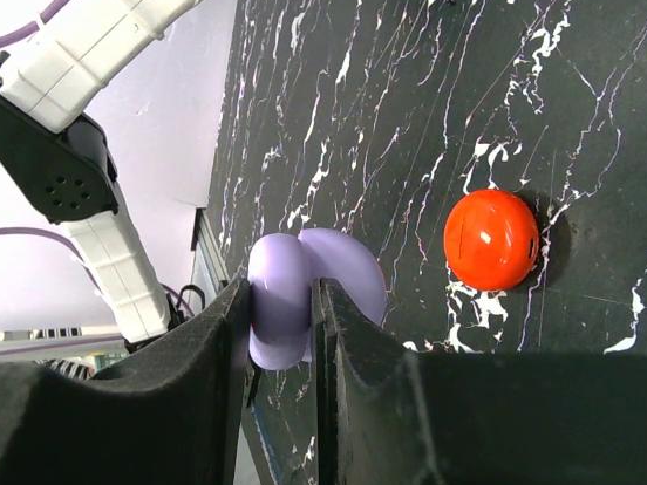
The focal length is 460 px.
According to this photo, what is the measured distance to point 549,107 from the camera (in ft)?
0.685

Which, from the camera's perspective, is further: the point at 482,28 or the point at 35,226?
the point at 35,226

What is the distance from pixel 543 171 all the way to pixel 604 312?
6.6 centimetres

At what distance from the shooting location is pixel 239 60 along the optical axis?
647 mm

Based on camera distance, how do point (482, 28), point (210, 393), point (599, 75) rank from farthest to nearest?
1. point (482, 28)
2. point (599, 75)
3. point (210, 393)

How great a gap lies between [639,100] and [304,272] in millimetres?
143

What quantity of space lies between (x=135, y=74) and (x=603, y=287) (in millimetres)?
696

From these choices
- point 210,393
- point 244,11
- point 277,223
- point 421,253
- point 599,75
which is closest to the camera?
point 210,393

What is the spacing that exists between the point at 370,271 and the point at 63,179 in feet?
1.075

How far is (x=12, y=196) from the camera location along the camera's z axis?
0.713 m

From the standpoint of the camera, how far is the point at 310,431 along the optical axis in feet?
1.409

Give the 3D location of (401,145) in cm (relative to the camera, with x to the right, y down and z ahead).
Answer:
(5.2, -6.4, 30.8)

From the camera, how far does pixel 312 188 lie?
42.8 centimetres

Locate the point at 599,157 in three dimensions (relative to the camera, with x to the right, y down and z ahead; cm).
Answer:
(11.2, -3.4, 18.8)

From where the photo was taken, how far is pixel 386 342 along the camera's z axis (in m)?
0.090

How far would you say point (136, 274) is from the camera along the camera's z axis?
487mm

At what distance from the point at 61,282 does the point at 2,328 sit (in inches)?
5.65

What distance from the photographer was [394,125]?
1.032 feet

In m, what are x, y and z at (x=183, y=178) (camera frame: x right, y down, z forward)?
(-0.249, -0.113, 0.807)

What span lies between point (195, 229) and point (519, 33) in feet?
2.441

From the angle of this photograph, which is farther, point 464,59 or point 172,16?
point 172,16

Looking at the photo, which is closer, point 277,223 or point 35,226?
point 277,223

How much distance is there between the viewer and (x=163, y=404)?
5.1 cm
